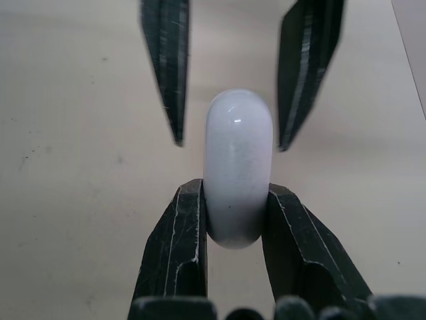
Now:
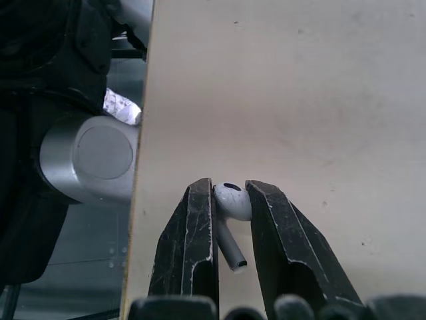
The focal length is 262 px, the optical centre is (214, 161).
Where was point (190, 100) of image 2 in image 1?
out of view
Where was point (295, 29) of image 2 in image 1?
out of view
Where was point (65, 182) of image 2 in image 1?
out of view
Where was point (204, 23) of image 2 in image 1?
out of view
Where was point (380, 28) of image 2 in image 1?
out of view
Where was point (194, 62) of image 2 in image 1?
out of view
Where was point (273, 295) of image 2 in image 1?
on the gripper
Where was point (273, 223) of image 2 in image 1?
on the gripper
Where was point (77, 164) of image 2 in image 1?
out of view
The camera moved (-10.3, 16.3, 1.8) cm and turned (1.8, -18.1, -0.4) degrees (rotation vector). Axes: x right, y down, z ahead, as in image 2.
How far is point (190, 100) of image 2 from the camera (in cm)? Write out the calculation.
In image 1: out of view, so can't triangulate
Depth: about 11.9 cm
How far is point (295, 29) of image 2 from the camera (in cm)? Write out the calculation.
In image 1: out of view, so can't triangulate
Depth: about 12.7 cm
